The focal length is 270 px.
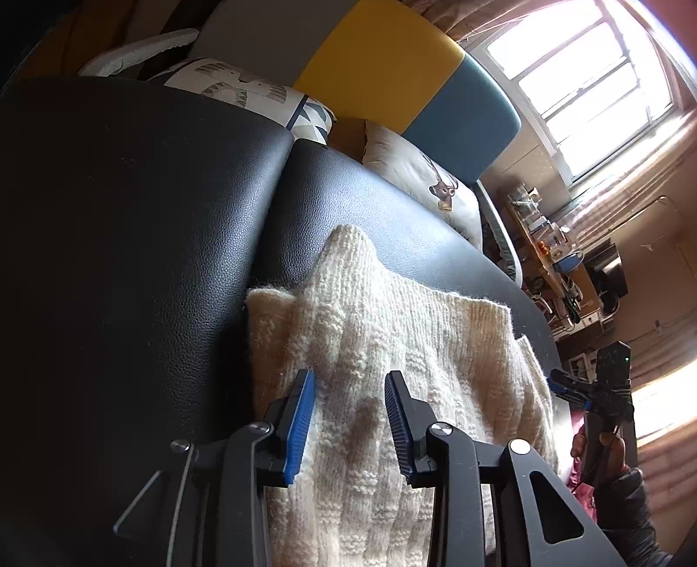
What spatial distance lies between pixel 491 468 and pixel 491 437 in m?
0.123

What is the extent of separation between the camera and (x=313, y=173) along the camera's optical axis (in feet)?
0.900

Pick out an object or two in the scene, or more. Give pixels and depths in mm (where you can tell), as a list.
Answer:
- black leather-look table (131, 262): 129 mm
- sofa (392, 57)

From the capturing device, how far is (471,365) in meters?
0.177

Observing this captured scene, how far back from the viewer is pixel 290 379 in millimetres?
123

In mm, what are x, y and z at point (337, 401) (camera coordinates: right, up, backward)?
(-5, -48, -127)

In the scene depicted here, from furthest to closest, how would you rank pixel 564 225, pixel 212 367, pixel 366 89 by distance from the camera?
pixel 564 225 > pixel 366 89 > pixel 212 367

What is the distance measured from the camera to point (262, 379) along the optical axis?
131 mm

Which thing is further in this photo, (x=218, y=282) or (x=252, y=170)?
(x=252, y=170)

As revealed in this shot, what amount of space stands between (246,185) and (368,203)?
152 mm

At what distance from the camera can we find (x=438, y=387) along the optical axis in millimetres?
156

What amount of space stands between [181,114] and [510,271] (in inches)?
34.55

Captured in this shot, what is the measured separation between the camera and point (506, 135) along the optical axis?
74.7cm

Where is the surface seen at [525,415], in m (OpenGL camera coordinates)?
(0.135, -0.084, -0.158)

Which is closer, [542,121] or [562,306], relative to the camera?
[542,121]

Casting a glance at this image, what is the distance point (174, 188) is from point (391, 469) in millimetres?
246

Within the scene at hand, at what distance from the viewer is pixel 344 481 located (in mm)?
112

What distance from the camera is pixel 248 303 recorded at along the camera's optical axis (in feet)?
0.477
